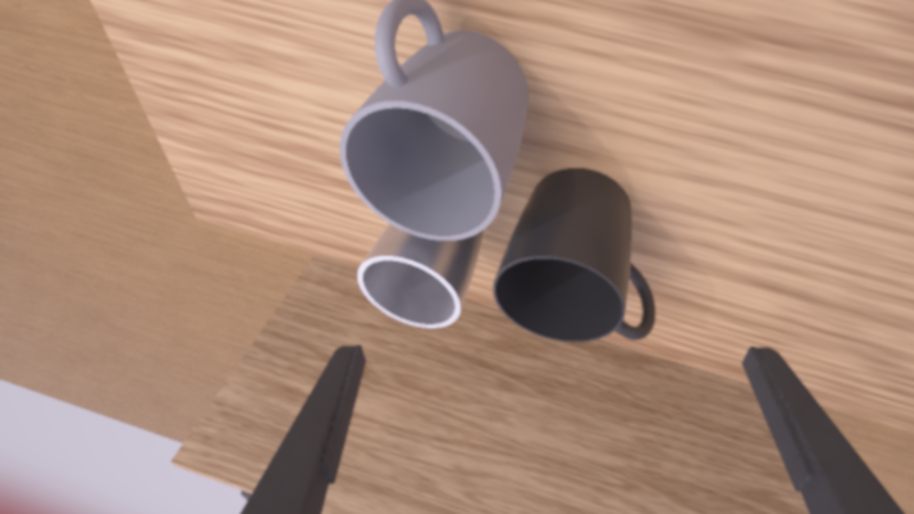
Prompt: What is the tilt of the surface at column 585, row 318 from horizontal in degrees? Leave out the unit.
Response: 89

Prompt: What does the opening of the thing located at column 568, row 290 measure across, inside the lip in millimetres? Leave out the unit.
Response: 81

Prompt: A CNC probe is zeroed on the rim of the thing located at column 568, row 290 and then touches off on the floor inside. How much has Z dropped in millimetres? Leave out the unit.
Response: 87

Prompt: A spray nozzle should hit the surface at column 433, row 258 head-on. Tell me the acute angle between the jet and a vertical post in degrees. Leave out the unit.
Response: 90

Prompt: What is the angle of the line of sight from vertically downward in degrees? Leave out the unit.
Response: 51

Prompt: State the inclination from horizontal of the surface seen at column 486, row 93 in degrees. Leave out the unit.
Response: 87

